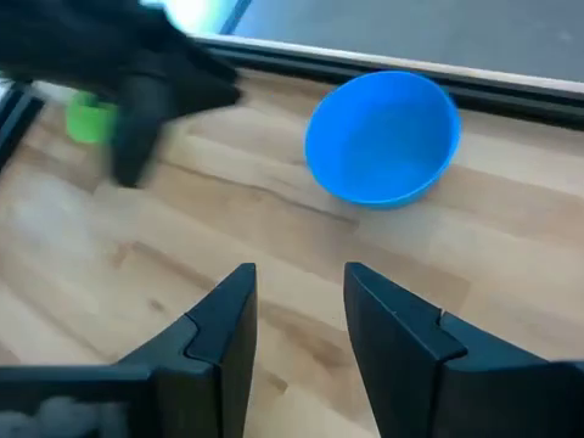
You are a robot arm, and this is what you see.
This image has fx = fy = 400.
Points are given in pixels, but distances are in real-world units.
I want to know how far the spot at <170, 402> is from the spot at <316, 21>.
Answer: 1.804 m
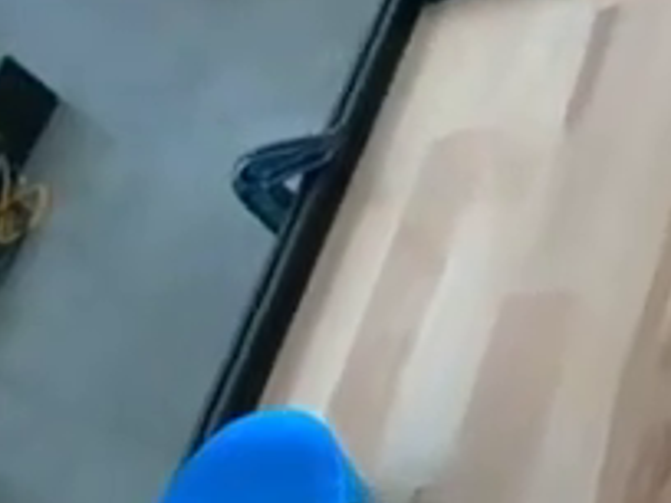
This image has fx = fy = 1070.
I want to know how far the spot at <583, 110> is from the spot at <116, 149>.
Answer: 2.740 m
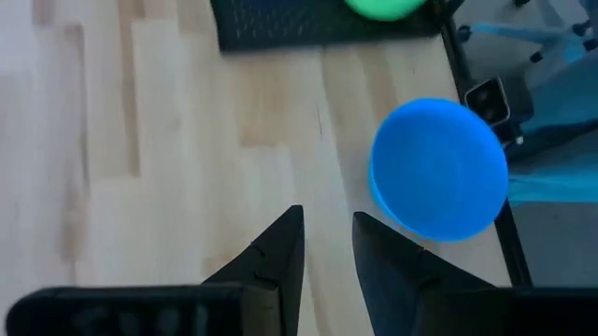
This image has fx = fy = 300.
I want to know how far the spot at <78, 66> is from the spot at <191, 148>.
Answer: 0.132 m
